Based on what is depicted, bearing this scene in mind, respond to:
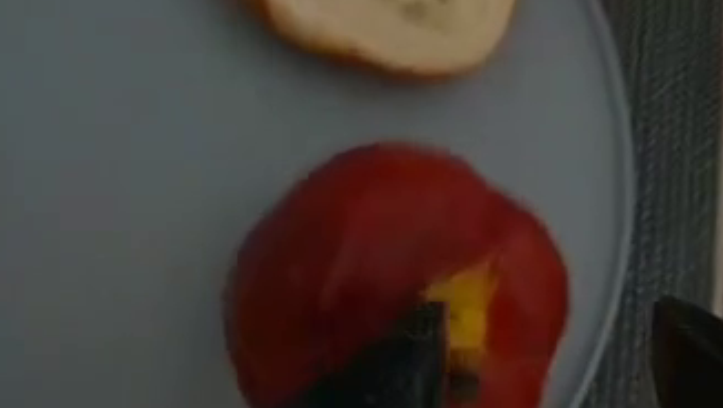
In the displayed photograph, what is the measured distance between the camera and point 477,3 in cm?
23.6

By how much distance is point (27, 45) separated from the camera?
0.647 ft

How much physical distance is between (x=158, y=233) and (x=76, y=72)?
4.6 centimetres

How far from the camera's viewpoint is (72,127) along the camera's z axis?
19.8 centimetres

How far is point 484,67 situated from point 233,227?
10.4 cm

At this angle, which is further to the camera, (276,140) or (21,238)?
(276,140)

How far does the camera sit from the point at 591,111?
0.264 meters

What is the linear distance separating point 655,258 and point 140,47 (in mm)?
205

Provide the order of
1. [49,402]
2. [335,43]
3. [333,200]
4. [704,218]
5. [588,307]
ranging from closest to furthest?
1. [333,200]
2. [49,402]
3. [335,43]
4. [588,307]
5. [704,218]

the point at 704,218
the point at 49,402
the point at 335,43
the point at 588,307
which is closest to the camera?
the point at 49,402

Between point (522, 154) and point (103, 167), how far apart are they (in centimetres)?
13.5

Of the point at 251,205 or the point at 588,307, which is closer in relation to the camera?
the point at 251,205

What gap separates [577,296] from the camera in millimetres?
248

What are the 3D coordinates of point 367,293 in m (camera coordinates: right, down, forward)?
(0.001, 0.016, 0.134)

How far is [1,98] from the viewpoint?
193 mm

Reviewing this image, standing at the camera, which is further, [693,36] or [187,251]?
[693,36]

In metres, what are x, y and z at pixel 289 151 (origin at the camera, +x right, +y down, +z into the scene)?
(-0.020, -0.015, 0.220)

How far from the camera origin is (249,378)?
0.498 ft

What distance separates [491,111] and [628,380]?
11.8 cm

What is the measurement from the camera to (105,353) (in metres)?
0.192

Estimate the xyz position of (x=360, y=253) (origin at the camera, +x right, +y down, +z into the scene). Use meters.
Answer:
(0.000, 0.009, 0.136)

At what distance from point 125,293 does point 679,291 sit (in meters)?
0.213

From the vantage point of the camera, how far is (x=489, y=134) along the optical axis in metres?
0.249
